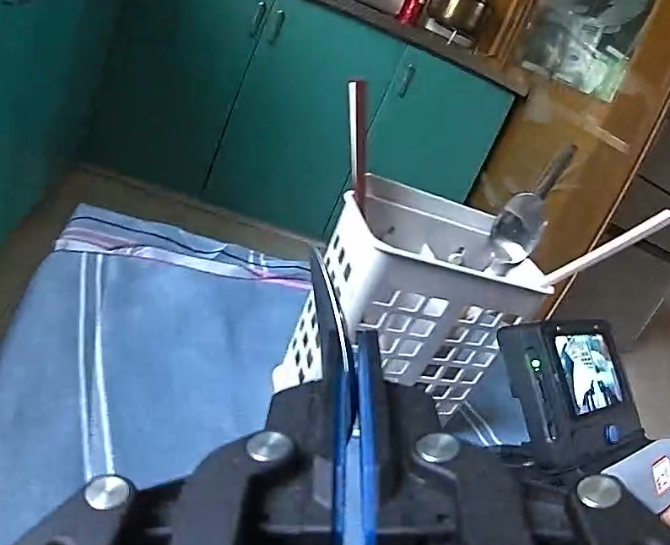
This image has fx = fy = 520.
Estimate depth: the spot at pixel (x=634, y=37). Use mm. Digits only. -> 1131
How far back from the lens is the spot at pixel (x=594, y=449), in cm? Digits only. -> 22.7
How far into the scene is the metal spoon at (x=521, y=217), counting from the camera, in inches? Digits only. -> 13.9
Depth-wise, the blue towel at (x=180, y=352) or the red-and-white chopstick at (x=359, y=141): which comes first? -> red-and-white chopstick
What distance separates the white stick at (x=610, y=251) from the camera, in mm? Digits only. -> 306
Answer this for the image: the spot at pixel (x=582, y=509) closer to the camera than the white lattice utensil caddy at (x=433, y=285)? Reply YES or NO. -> YES
